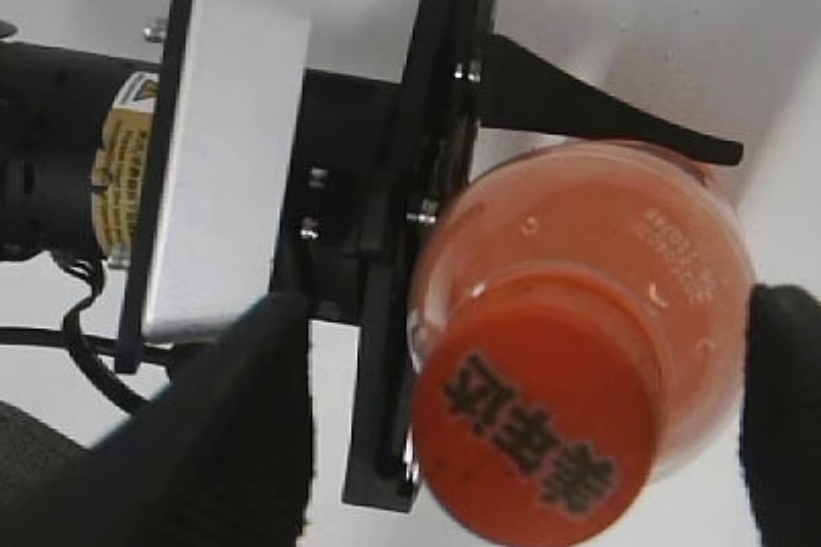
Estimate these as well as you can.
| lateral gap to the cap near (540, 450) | 0.1 cm to the right |
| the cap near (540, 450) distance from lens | 11.3 cm |
